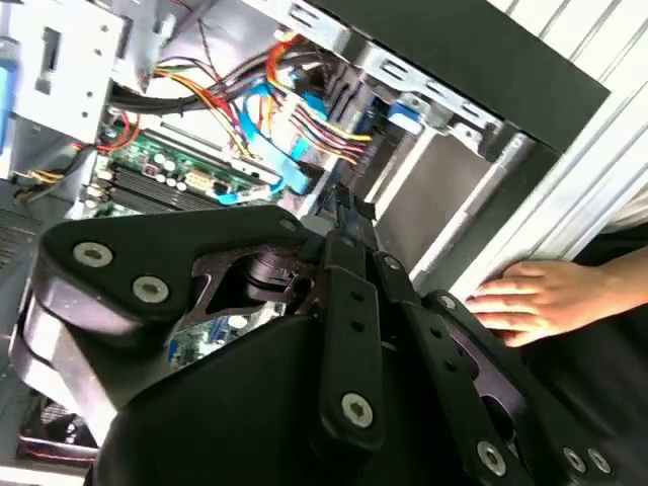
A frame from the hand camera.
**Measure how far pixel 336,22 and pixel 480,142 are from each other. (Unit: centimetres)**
It's about 10.2 cm.

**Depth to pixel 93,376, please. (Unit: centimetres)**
Roughly 6.4 cm from the viewpoint.

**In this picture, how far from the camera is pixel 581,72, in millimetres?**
I'd estimate 193 mm.

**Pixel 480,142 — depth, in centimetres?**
Depth: 22.0 cm.

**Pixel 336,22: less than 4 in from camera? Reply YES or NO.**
NO.

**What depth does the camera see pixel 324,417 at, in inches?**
Around 2.4 in.

